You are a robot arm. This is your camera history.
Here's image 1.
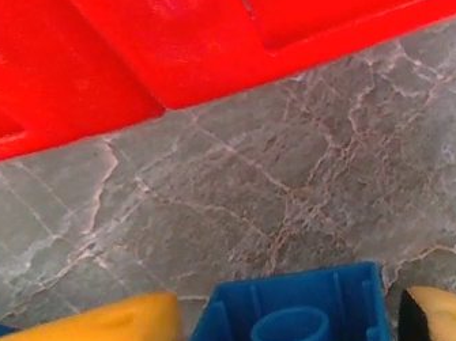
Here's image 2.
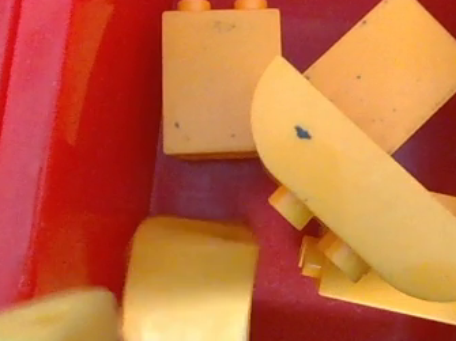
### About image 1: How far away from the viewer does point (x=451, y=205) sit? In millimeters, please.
96

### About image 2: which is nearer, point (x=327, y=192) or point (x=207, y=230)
point (x=327, y=192)

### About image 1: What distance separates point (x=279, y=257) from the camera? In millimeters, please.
105

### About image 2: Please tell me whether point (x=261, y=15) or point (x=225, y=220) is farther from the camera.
point (x=225, y=220)

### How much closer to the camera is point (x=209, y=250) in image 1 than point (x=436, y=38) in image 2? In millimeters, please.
28

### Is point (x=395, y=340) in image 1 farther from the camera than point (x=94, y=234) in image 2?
no

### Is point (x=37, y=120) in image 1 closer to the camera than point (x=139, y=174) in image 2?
yes

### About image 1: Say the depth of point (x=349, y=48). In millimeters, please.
61

